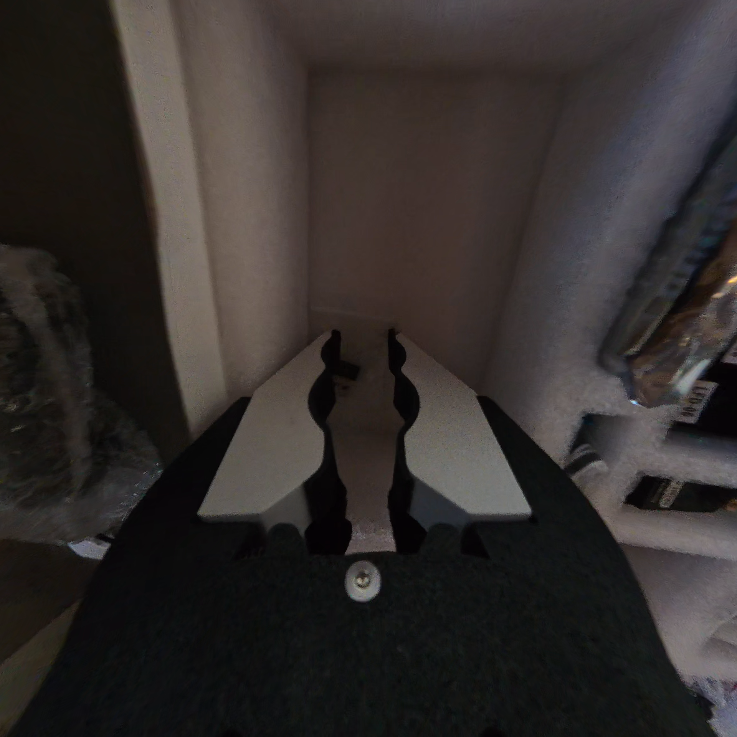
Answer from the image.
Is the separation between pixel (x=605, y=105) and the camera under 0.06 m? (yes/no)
No
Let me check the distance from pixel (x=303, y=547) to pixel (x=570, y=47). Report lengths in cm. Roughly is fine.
A straight line from pixel (x=303, y=547) to pixel (x=570, y=47) would be 13 cm long.
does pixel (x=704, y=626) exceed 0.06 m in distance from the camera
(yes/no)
Yes
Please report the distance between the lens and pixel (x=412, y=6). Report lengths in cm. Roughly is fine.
From where the picture was taken, pixel (x=412, y=6) is about 7 cm away.
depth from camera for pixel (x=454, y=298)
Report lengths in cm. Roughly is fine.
Pixel (x=454, y=298) lies at roughly 14 cm from the camera.
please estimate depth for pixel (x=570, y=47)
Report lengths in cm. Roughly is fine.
The camera is separated from pixel (x=570, y=47) by 8 cm.
